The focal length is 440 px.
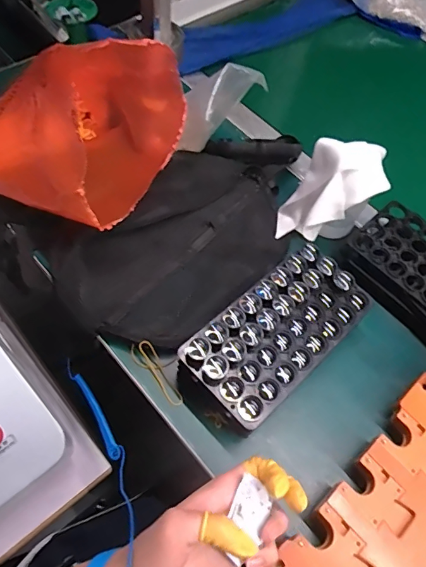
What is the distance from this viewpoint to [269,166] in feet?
1.919

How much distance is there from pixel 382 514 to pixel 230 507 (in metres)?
0.153

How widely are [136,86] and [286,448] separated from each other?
19.65 inches

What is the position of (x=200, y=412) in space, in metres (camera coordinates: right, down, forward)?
(-0.013, 0.132, 0.449)

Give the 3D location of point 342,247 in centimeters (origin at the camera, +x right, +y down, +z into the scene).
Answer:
(16.2, -4.4, 54.5)

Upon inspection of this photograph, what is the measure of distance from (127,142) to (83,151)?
55mm

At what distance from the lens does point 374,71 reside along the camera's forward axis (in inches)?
34.61

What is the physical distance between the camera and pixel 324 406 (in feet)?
1.501

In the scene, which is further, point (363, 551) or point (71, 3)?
point (71, 3)

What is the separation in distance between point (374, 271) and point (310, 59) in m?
0.650

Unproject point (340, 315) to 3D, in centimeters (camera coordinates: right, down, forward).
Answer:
(13.2, 3.3, 45.6)

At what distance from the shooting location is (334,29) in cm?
86.4

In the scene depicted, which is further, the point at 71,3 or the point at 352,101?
the point at 352,101

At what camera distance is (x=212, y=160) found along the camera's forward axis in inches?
22.37

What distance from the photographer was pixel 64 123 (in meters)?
0.501

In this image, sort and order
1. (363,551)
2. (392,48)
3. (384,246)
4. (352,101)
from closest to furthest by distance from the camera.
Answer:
(363,551)
(384,246)
(392,48)
(352,101)

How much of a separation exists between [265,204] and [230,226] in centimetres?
5.9

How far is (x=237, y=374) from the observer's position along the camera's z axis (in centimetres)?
40.9

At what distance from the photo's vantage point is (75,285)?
47.4cm

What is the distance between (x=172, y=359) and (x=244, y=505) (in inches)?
6.99

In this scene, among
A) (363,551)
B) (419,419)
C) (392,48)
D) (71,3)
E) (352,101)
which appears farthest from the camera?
(352,101)

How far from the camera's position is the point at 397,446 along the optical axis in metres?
0.413

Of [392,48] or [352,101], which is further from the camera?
[352,101]
